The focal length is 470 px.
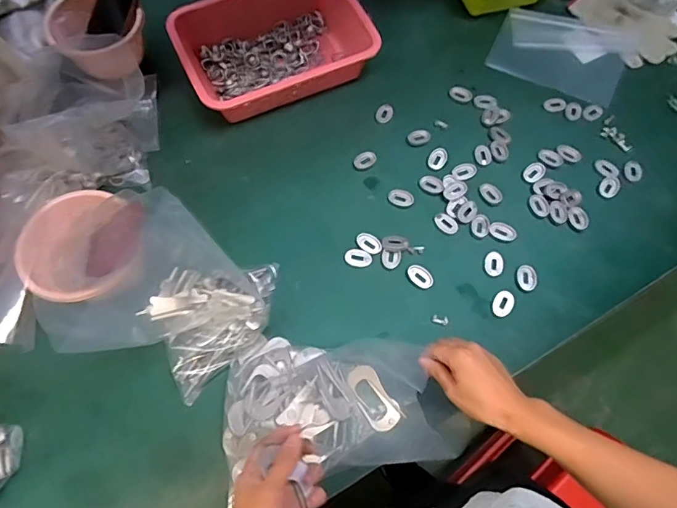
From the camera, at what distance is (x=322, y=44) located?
858mm

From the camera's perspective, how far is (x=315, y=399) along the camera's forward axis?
0.57 metres

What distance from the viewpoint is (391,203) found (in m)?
0.71

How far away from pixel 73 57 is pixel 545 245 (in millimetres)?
783

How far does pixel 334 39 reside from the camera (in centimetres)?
86.1

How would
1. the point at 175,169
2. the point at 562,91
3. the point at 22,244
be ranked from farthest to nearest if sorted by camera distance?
the point at 562,91, the point at 175,169, the point at 22,244

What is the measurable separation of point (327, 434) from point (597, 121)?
2.212 feet

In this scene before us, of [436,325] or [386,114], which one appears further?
[386,114]

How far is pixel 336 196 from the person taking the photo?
0.72 m

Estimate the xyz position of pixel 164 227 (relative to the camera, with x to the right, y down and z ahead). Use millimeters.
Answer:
(-187, -28, 502)

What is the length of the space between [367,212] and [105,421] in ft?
1.48

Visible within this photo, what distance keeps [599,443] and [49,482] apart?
602 millimetres

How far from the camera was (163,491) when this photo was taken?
549 mm

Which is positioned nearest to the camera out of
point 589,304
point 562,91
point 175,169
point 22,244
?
point 22,244

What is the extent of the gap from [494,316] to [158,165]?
1.825ft

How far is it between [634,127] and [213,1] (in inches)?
29.10

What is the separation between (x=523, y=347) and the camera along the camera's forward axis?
628 millimetres

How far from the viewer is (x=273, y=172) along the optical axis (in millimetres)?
749

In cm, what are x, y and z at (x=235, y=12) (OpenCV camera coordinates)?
(-17.8, -41.9, 80.7)

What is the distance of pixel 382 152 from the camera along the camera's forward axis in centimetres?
75.5

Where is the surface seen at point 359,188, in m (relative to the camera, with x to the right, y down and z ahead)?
(0.032, -0.102, 0.727)

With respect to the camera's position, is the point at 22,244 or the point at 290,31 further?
the point at 290,31

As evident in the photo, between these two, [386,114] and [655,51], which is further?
[655,51]
